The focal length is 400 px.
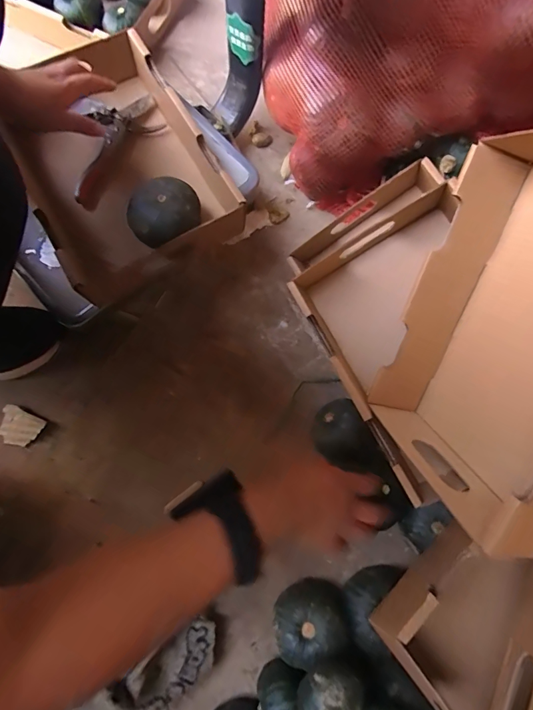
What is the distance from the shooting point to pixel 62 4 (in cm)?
62.1

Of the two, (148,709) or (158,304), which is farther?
(158,304)

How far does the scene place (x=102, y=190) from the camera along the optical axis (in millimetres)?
518

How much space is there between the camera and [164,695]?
1.486 ft

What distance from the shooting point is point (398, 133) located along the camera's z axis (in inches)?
19.91

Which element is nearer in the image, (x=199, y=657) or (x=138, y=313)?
(x=199, y=657)

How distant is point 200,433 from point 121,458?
0.11 metres

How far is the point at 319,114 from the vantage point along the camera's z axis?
49.2 centimetres

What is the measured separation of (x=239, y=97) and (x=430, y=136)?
283 millimetres

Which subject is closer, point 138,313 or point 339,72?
point 339,72

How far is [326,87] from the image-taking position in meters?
0.48

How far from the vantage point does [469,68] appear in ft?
1.51

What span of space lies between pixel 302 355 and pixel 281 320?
61mm

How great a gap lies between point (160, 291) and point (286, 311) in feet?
0.63

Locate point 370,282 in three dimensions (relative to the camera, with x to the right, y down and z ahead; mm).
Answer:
(139, -97, 529)

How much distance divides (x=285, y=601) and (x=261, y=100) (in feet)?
2.39

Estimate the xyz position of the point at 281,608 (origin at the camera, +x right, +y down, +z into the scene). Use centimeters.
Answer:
(1.8, 29.8, 48.1)

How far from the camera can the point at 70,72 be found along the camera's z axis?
43.5 centimetres

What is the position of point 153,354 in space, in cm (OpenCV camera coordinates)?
(-16.6, -0.2, 57.9)

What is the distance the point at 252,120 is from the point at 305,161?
17.4cm

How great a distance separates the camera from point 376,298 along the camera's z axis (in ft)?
1.73
